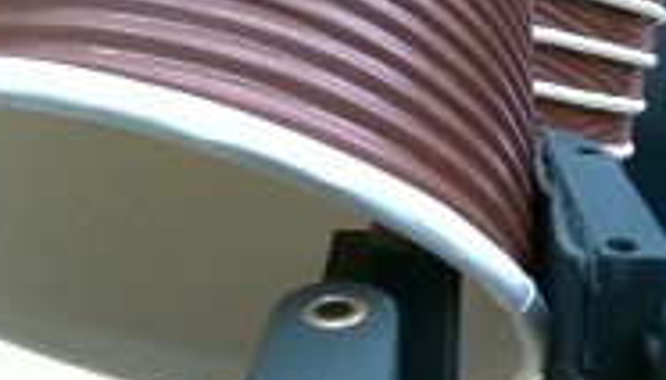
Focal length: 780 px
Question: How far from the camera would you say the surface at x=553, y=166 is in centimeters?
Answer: approx. 9.6 cm

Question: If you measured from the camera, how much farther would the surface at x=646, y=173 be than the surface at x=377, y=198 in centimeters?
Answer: approx. 149.8 cm

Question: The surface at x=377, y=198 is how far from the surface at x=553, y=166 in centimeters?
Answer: approx. 3.7 cm

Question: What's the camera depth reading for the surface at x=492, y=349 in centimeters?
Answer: approx. 9.7 cm

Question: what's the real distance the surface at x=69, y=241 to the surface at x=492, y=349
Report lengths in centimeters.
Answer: approx. 9.4 cm

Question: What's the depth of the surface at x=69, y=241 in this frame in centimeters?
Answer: approx. 15.8 cm

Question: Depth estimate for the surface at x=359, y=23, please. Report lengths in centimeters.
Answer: approx. 7.6 cm

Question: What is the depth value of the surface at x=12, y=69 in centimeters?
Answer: approx. 6.5 cm

